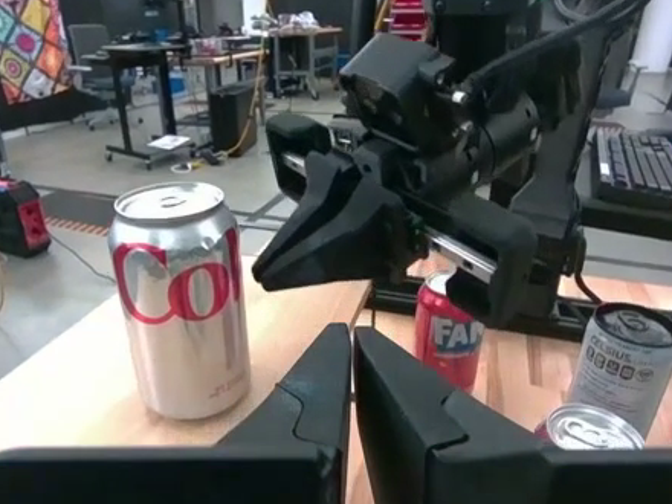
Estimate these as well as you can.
What depth would a depth sensor at the camera report for point [408, 176]?
Answer: roughly 27.1 cm
Camera-to-point [567, 249] range?
Answer: roughly 55.0 cm
Tell me the distance from the viewpoint to point [448, 210].
Answer: roughly 24.8 cm
Where along the depth axis is point [323, 32], counting from the camera?
Answer: roughly 551.0 cm
please estimate depth for point [393, 373]
Answer: roughly 8.0 cm
Estimate depth: point [388, 219].
Answer: roughly 25.6 cm
